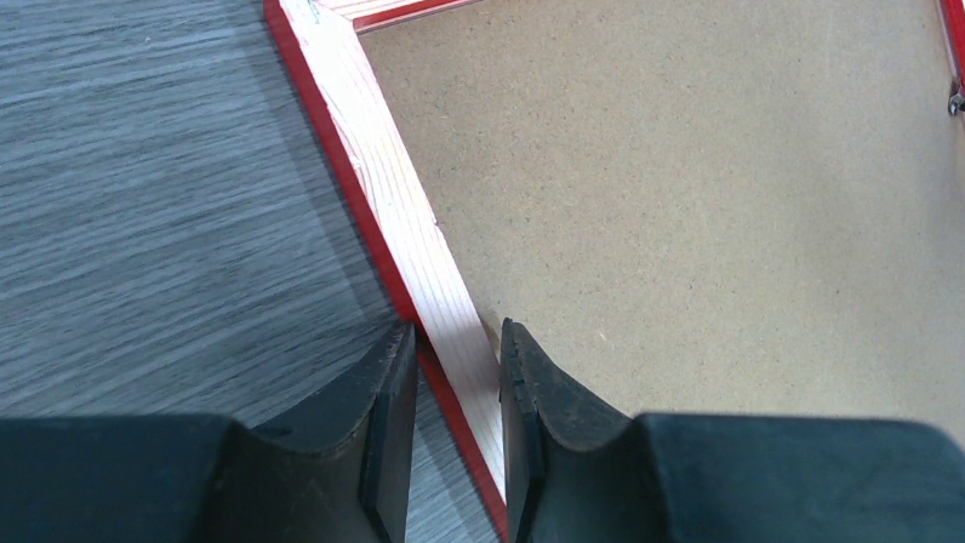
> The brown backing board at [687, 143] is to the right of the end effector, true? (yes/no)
yes
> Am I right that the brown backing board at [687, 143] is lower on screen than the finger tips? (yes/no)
no
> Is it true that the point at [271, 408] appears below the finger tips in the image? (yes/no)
yes
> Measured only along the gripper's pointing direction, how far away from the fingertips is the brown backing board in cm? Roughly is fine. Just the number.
8
